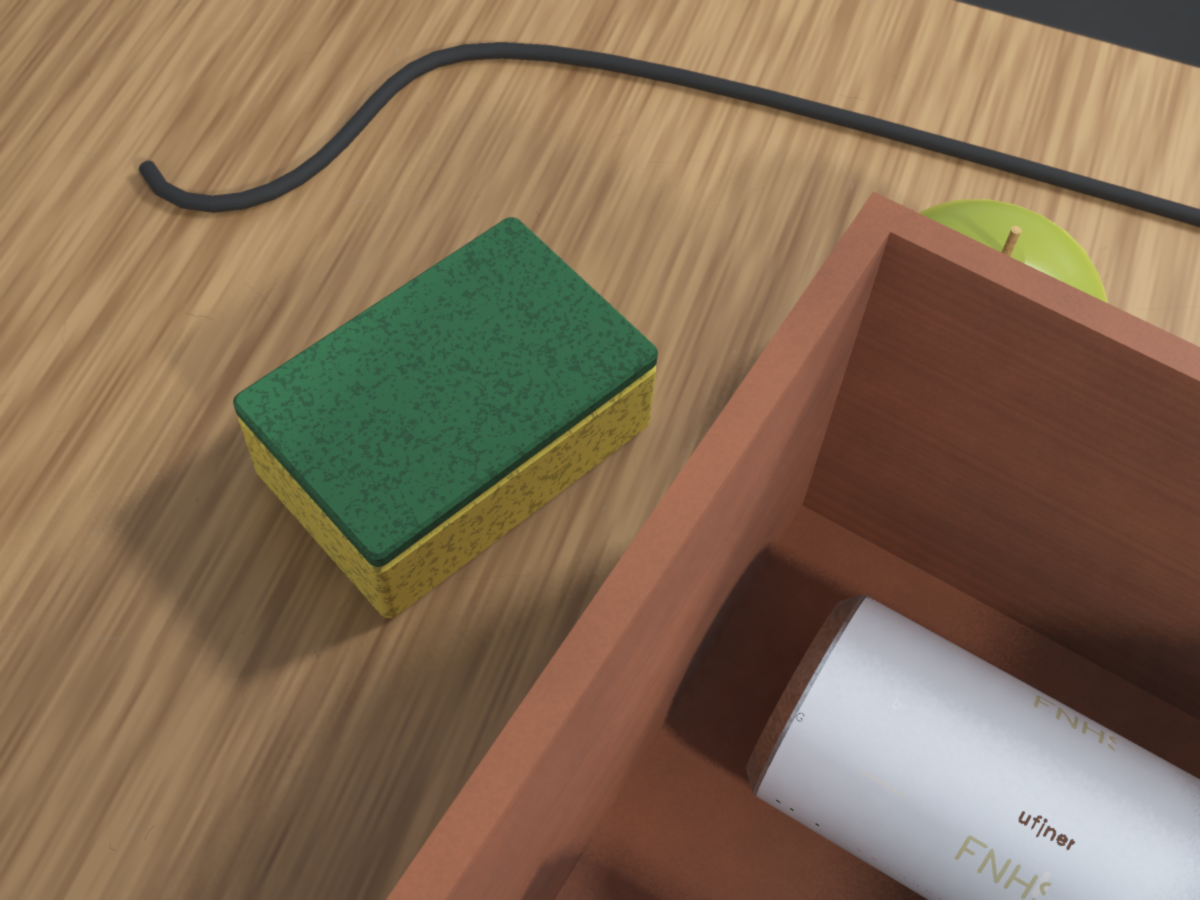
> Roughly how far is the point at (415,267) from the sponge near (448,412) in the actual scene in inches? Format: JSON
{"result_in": 3.3}
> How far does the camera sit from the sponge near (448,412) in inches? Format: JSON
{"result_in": 14.6}
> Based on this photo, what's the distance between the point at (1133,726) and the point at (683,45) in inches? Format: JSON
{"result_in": 10.2}
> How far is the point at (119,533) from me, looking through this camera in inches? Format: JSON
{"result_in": 15.4}
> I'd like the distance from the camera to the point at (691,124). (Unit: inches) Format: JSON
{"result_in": 18.6}
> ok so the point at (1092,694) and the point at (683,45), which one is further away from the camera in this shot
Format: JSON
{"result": "point at (683,45)"}
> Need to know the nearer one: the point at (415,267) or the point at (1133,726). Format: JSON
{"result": "point at (1133,726)"}
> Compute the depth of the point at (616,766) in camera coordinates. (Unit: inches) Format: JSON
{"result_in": 12.9}
